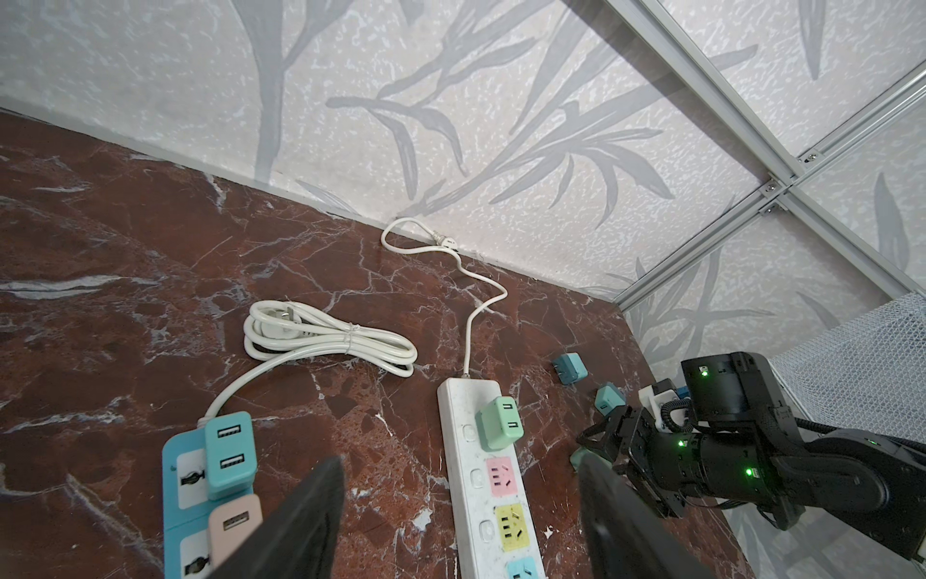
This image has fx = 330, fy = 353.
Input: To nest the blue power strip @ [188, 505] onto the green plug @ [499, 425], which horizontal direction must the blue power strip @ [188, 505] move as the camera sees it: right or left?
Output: right
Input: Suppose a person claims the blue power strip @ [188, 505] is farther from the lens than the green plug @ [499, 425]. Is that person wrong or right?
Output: wrong
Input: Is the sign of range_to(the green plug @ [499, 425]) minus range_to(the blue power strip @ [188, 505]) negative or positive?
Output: positive
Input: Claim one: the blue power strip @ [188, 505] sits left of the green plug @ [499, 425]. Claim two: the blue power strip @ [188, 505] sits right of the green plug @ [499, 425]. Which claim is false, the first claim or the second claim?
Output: the second claim
